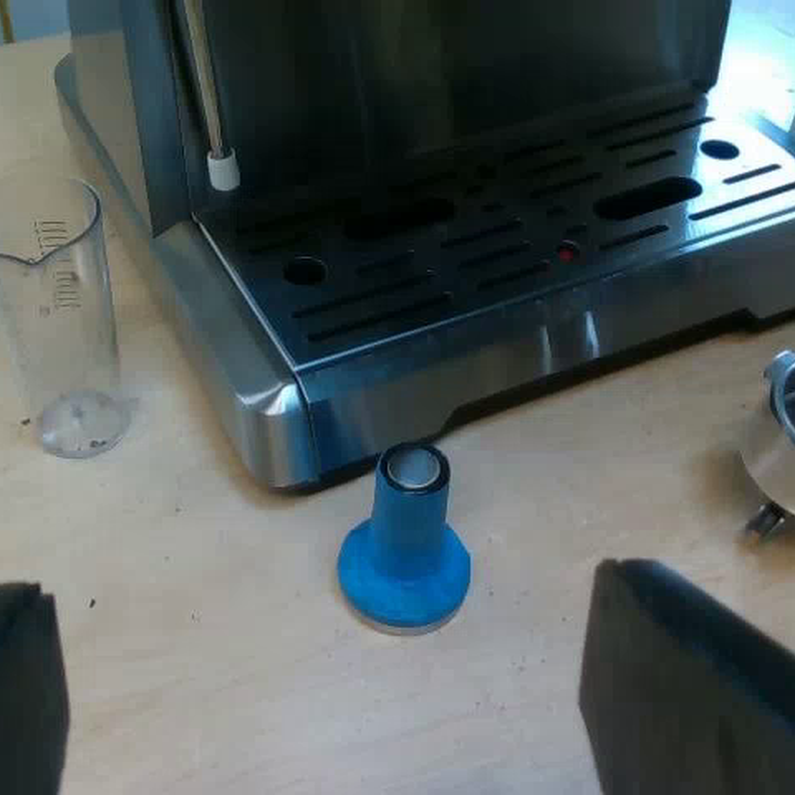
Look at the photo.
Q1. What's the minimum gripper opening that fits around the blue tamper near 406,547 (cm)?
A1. 4.4 centimeters

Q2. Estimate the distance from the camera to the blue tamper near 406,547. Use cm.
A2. 35.4 centimeters

